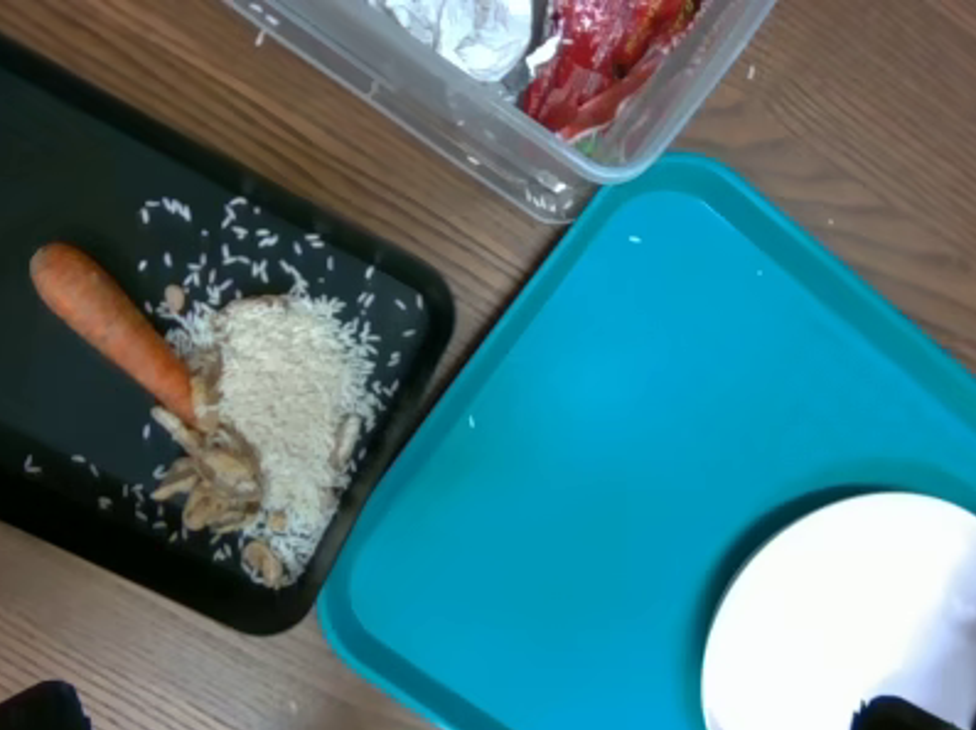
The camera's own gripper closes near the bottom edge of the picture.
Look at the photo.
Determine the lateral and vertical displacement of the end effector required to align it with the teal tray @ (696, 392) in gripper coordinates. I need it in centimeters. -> The gripper should go 11.3 centimeters right and 8.1 centimeters down.
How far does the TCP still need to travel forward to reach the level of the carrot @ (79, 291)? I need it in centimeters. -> About 26.7 centimeters, forward only.
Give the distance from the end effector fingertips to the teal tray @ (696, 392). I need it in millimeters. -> Estimated at 332 millimeters.
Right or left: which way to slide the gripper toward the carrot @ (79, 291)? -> Looks like left.
